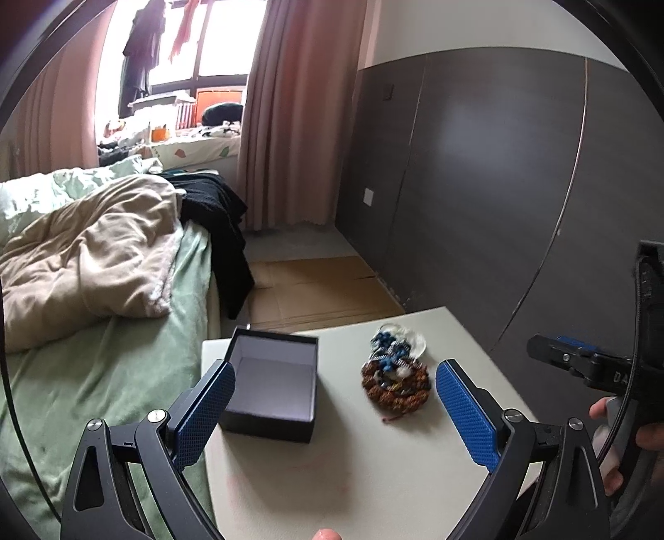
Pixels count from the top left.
Straight-line distance, the spot at pixel (445, 255) to the spot at pixel (371, 311) (centimeters)? Format: JSON -> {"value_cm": 41.3}
Do you think the spot at pixel (145, 203) or the spot at pixel (371, 311) is closer to the camera? Format: JSON -> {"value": "spot at pixel (145, 203)"}
How far is the spot at pixel (475, 403) from where the picture was taken (centimeters)? Format: JSON -> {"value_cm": 7.4}
